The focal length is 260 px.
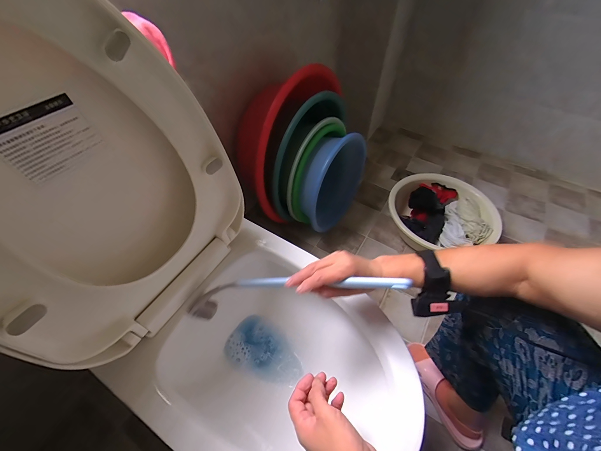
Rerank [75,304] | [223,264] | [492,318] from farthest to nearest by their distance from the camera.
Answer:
1. [223,264]
2. [492,318]
3. [75,304]

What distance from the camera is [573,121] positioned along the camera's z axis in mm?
1095

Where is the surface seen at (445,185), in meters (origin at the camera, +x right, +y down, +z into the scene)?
(0.588, -0.163, 1.068)

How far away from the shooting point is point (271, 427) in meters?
0.459

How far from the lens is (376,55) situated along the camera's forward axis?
3.726ft

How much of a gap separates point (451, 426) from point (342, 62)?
4.571 feet

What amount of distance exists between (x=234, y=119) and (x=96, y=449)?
97.3 cm

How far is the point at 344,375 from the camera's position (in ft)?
1.708

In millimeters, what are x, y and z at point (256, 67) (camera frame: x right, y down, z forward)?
(-123, -442, 740)

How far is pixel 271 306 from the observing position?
63.1 centimetres

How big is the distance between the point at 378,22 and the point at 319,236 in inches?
32.80

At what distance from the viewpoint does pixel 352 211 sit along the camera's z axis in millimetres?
1143

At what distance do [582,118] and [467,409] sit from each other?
1244mm

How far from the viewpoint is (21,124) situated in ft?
0.919

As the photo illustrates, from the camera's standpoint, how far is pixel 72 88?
0.986 ft

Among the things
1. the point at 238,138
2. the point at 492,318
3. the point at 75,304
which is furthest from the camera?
the point at 238,138

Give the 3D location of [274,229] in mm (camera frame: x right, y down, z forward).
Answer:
(-106, 15, 1068)

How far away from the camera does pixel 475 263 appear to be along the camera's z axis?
0.370m

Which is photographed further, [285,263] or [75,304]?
[285,263]

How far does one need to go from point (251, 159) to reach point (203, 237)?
0.478m

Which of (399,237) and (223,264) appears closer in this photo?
(223,264)

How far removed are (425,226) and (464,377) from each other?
0.567 meters

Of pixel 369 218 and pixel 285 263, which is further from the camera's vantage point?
pixel 369 218
